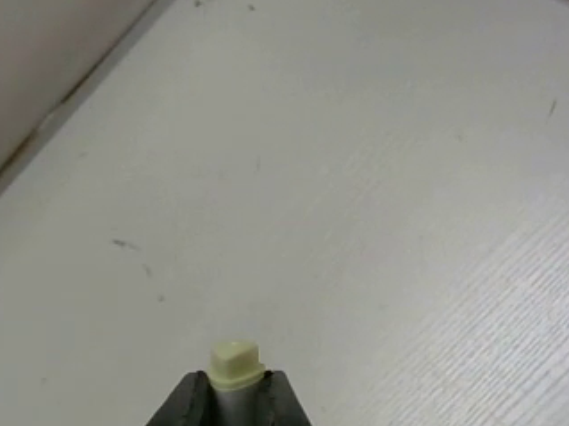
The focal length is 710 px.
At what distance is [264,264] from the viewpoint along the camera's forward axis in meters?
0.392

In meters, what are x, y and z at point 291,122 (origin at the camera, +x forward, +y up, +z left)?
(0.425, 0.053, -0.004)

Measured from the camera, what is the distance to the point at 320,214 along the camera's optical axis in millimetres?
391

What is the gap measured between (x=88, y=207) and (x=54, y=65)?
4.99 inches

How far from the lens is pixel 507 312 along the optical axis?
328 millimetres

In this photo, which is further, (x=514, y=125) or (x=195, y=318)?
(x=195, y=318)

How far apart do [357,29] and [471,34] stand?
69 millimetres

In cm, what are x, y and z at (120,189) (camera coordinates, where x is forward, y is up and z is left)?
(45.9, 1.4, 10.6)

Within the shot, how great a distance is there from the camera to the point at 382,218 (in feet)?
1.230

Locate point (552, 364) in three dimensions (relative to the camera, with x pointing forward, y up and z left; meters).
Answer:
(0.310, -0.067, -0.119)

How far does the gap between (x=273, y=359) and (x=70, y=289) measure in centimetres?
15.4

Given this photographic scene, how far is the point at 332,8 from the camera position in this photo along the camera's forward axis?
449 millimetres

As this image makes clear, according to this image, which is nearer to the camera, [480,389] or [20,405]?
[480,389]

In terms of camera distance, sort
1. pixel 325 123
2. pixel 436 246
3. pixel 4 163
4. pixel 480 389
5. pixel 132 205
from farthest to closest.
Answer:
pixel 4 163, pixel 132 205, pixel 325 123, pixel 436 246, pixel 480 389

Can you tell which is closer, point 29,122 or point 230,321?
point 230,321

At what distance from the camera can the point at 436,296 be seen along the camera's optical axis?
0.345m

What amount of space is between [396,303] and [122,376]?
0.541 feet

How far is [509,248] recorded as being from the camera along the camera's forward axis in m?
0.341

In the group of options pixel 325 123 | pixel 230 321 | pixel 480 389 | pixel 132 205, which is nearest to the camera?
pixel 480 389

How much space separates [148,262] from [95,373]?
0.073 m

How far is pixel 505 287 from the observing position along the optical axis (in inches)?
13.12

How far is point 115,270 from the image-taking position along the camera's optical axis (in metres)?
0.433

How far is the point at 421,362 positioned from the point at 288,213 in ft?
0.382
